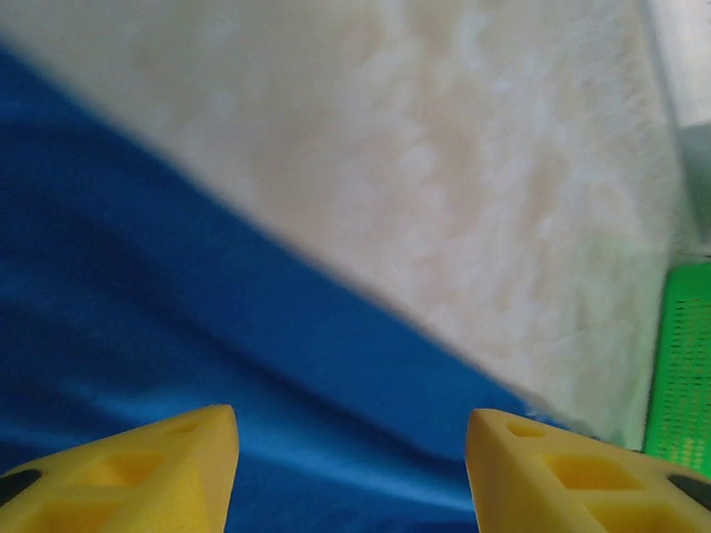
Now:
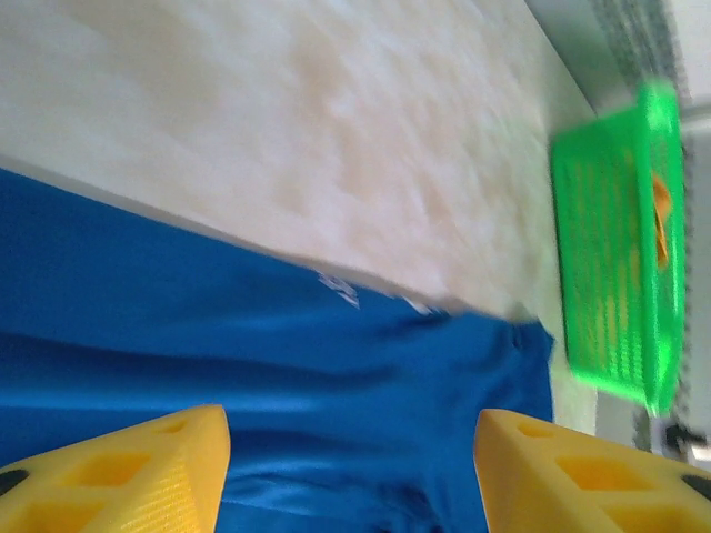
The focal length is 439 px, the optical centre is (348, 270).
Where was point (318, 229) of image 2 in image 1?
[508, 328]
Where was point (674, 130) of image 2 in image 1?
out of view
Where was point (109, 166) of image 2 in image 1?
[411, 256]
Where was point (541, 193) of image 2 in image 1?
[651, 319]
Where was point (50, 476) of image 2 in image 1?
on the gripper
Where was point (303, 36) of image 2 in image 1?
[536, 164]
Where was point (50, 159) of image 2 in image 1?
[383, 247]
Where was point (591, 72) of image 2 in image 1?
[708, 211]
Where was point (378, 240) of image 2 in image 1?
[541, 344]
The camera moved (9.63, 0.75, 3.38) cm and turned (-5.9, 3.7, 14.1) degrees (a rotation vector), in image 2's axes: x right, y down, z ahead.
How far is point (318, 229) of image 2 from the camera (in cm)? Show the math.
Match in image 1: (508, 328)
Lens distortion: small
With the camera's turn undone = (508, 328) rotated by (5.9, -3.7, -14.1) degrees = (480, 246)
Disparity in x = 480 − 318 = 162 px
Pixels from centre = 480 − 348 = 132 px
Depth = (focal length × move right − pixels from centre × move ahead) / disparity = (439 × 9.63 − 132 × 3.38) / 162 = (4227.57 − 446.16) / 162 = 3781.41 / 162 = 23.3 cm
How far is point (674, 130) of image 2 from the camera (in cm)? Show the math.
Match in image 1: out of view, so can't triangulate
Estimated depth ≈ 55.1 cm
